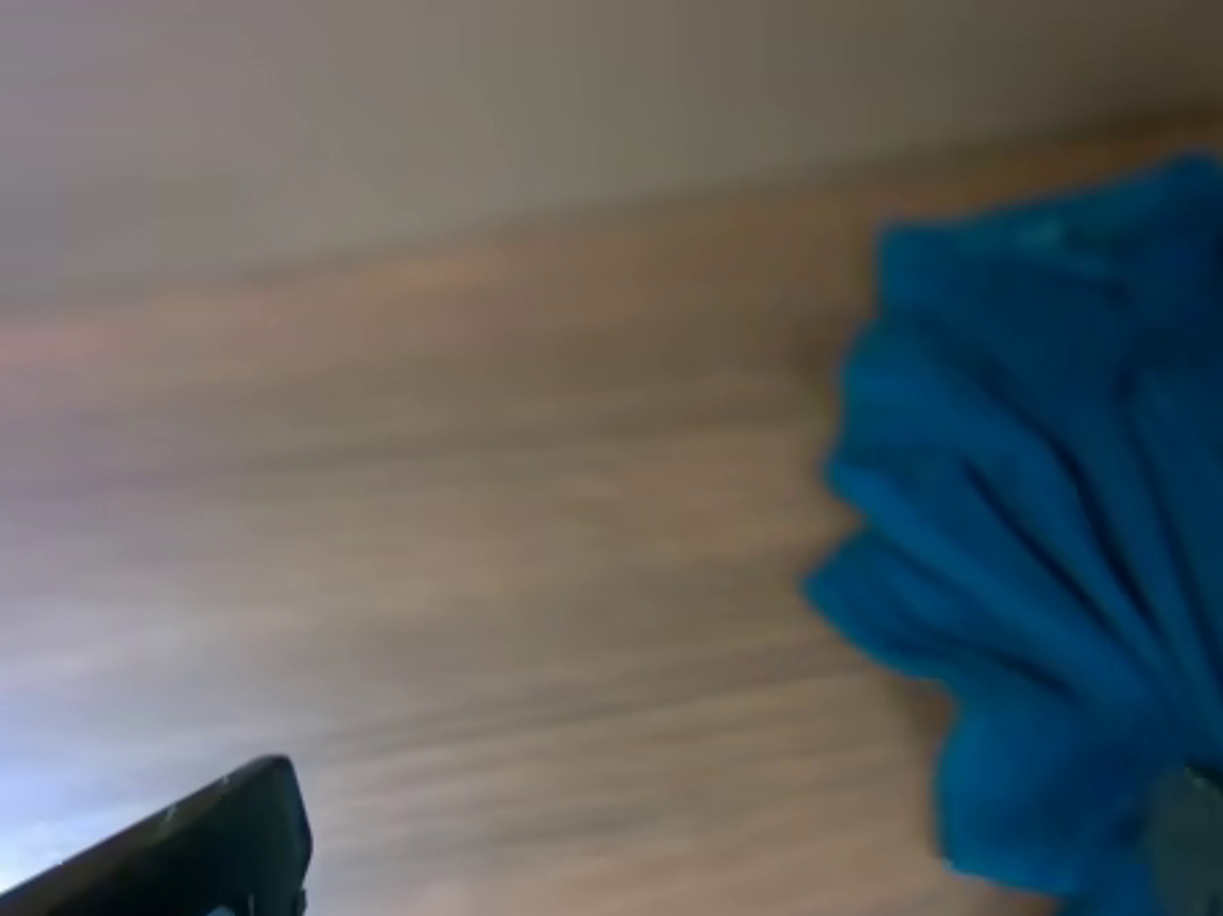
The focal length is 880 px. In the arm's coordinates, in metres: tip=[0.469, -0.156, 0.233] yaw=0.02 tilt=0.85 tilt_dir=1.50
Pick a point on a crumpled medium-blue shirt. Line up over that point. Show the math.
Crumpled medium-blue shirt: at (1186, 514)
Where the gripper would land: (679, 849)
Error right in the image: about 0.203 m
Error up in the image: about 0.127 m
Image right, in the arm's axes = (cos(yaw), sin(yaw)) = (cos(0.02), sin(0.02)) = (1.000, 0.020)
Image up, in the arm's axes = (-sin(yaw), cos(yaw)) = (-0.020, 1.000)
Move = error right * image right + error up * image up = 0.203 * (1.000, 0.020) + 0.127 * (-0.020, 1.000) = (0.200, 0.131) m
Target = tip + move = (0.469, -0.156) + (0.200, 0.131) = (0.669, -0.025) m
Length of the move = sqrt(0.200^2 + 0.131^2) = 0.239 m
Lined up already (within 0.02 m)? 0.239 >= 0.02, so no
